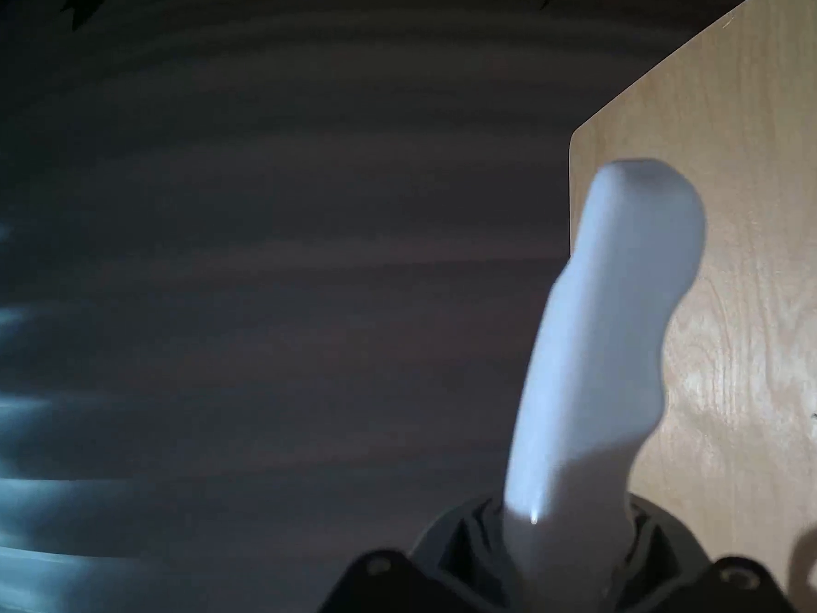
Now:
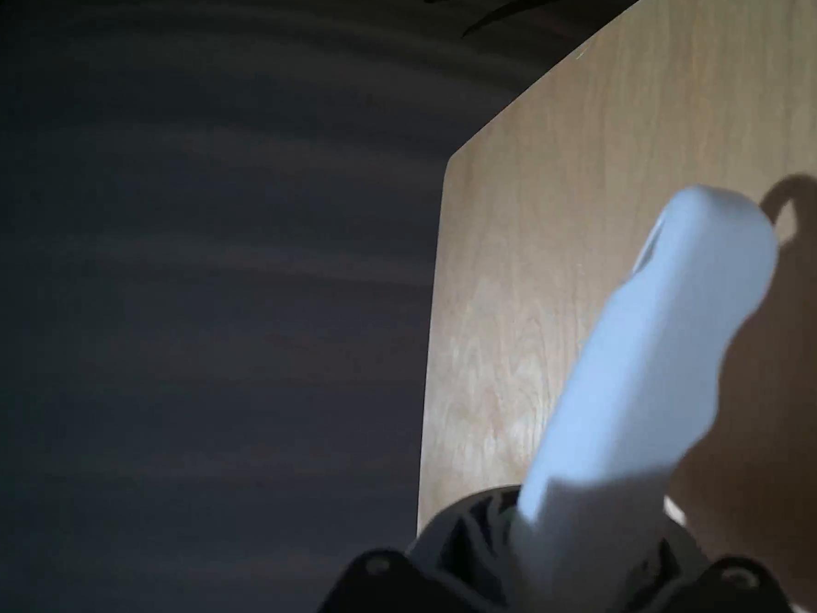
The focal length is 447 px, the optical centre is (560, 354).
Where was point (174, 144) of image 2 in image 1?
[287, 157]
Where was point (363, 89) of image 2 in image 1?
[454, 76]
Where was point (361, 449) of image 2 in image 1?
[494, 418]
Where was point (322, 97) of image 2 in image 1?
[418, 91]
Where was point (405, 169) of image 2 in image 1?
[505, 148]
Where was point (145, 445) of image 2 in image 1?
[298, 433]
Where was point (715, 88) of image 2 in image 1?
out of view
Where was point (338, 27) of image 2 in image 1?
[421, 19]
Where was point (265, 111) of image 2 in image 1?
[367, 113]
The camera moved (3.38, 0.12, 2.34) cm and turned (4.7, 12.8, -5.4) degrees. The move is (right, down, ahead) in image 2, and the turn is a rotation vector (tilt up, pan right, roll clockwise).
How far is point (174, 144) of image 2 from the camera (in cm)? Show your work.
Match in image 1: (287, 157)
Lens distortion: too large to triangulate
Depth ≈ 68.4 cm
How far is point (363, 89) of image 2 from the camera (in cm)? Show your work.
Match in image 1: (454, 76)
Lens distortion: too large to triangulate
Depth ≈ 80.7 cm
